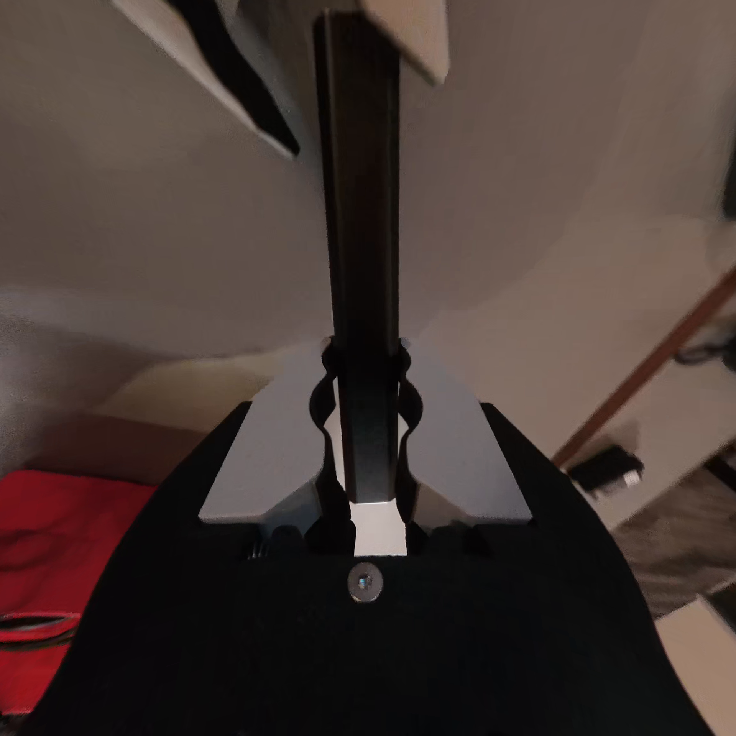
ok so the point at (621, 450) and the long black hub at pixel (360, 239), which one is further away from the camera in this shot the point at (621, 450)
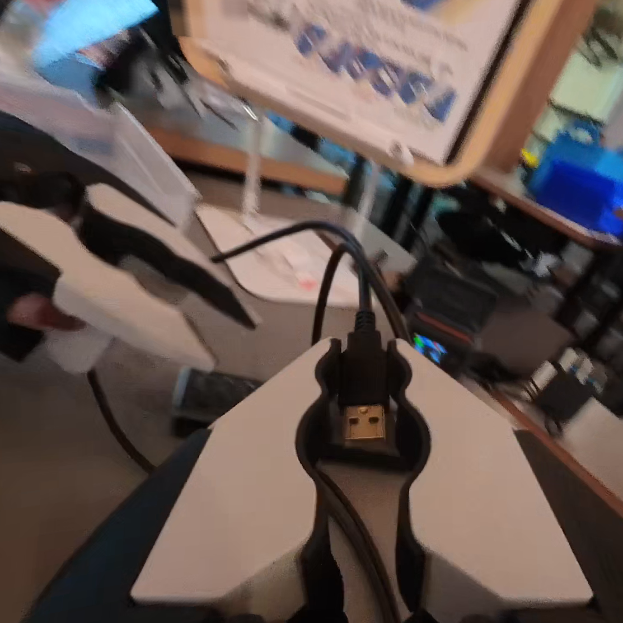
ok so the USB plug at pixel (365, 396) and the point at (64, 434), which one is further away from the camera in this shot the point at (64, 434)
